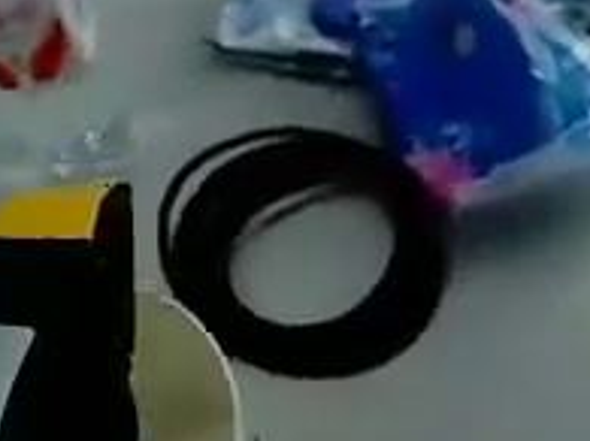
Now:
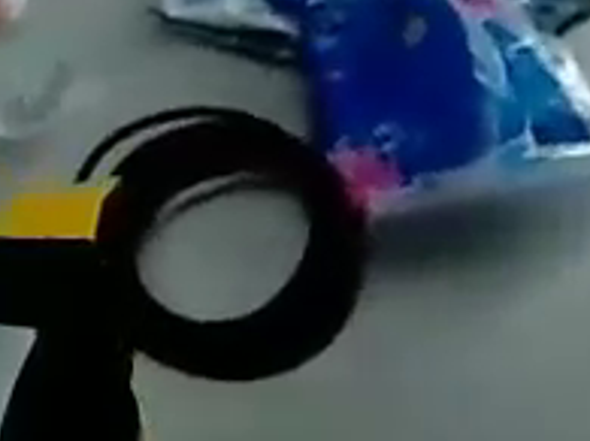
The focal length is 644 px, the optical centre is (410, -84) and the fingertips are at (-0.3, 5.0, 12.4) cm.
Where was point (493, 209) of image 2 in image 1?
[549, 195]
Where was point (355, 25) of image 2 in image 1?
[407, 41]
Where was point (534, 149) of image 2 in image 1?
out of view
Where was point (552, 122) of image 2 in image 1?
out of view
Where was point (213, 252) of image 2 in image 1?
[301, 260]
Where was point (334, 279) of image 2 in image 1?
[421, 277]
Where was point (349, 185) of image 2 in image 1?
[430, 183]
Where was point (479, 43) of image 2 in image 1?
[532, 44]
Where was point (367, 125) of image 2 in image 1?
[435, 127]
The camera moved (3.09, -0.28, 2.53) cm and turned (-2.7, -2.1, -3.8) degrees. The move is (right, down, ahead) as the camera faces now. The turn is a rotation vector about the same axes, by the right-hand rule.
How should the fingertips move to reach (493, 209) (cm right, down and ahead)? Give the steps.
In image 1: (549, 195)
Lens distortion: too large to triangulate
Depth: about 23.0 cm
Right of the camera: about 3.2 cm
Down from the camera: about 11.4 cm
From the fingertips = (right, down, depth) - fingertips = (3.2, 11.4, 23.0) - (-0.3, 5.0, 12.4) = (3.5, 6.4, 10.6) cm
Between the fingers? no
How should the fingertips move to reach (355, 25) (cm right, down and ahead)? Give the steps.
In image 1: (407, 41)
Lens distortion: small
Without the rotation = (407, 41) rotated by (2.7, 2.1, 3.8) degrees = (423, 10)
Shift in x = 423 - 355 = 68 px
Pixels from centre = 423 - 410 = 13 px
Depth = (focal length * move right - pixels from centre * move ahead) / shift = (644 * 3.09 - 13 * 2.53) / 68 = (1989.96 - 32.89) / 68 = 1957.07 / 68 = 28.8 cm
Right of the camera = (x - centre x) * depth / focal length = (355 - 410) * 28.8 / 644 = -2.5 cm
Down from the camera = (y - centre y) * depth / focal length = (25 - (-84)) * 28.8 / 644 = 4.9 cm
From the fingertips = (right, down, depth) - fingertips = (-2.5, 4.9, 28.8) - (-0.3, 5.0, 12.4) = (-2.2, -0.1, 16.4) cm
Between the fingers? no
